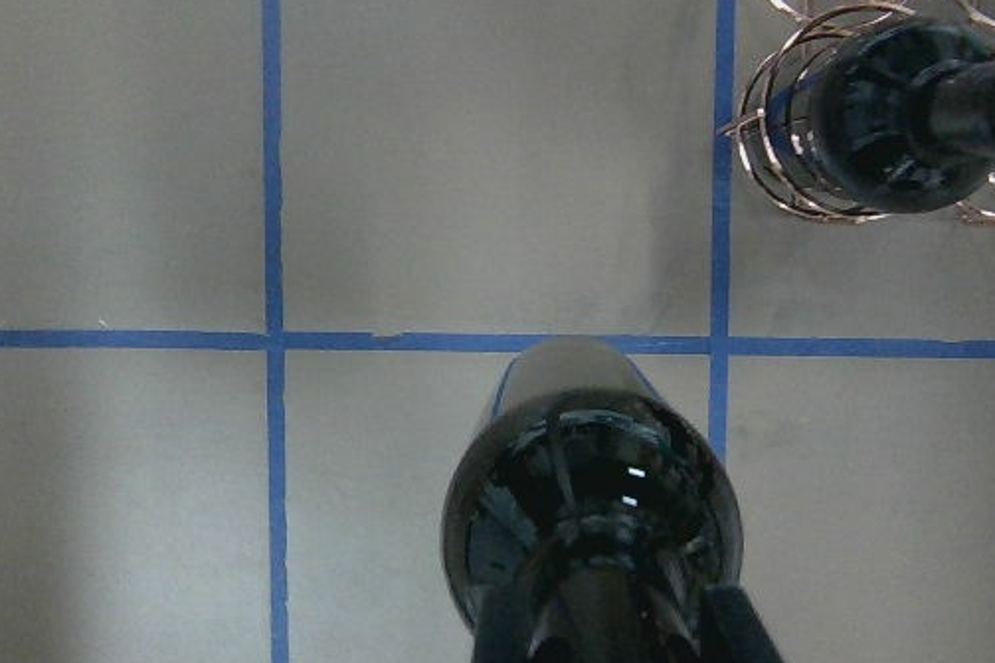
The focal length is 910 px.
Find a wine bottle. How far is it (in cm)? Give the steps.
Location: (912, 107)
Opposite edges: (931, 209), (962, 28)
Size in the image = √((962 − 931)² + (209 − 28)²) = 184 px
Physical size ≈ 6.3 cm
Depth = focal length × physical size ÷ size in the image = 910 × 6.3 ÷ 184 = 31.2 cm
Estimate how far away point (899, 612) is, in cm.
50.6
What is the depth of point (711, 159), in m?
0.488
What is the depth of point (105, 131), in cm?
49.9
